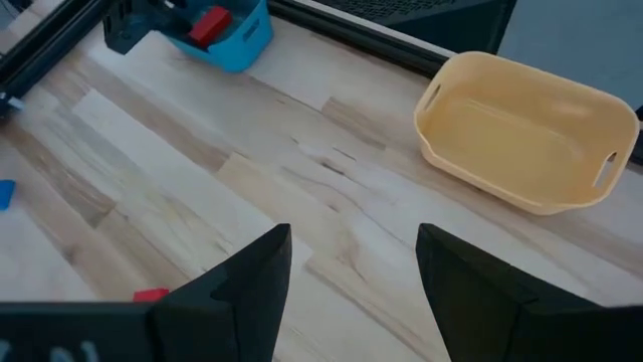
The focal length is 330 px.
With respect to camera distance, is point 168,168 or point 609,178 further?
point 168,168

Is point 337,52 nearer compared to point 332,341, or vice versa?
point 332,341

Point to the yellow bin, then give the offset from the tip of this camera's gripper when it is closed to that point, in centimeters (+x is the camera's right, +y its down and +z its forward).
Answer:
(522,132), offset (18.1, -6.7, 20.2)

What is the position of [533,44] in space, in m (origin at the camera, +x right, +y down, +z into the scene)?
(0.834, -0.546, 1.280)

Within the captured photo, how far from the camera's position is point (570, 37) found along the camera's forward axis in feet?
4.127

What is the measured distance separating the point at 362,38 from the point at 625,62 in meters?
1.330

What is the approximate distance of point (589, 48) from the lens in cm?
121.8

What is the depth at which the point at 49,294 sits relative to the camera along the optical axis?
1.170ft

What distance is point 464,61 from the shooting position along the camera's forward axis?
296 millimetres

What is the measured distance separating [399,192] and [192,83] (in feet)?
1.031

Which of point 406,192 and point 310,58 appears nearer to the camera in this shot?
point 406,192

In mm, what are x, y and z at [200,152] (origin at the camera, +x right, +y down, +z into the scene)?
(-148, -36, 392)

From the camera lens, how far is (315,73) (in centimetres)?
40.2

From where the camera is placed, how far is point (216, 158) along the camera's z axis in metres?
0.383

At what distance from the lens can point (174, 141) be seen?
0.407 meters

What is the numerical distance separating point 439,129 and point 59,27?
651mm

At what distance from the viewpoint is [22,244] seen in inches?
15.43

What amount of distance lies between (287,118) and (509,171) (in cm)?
24.0
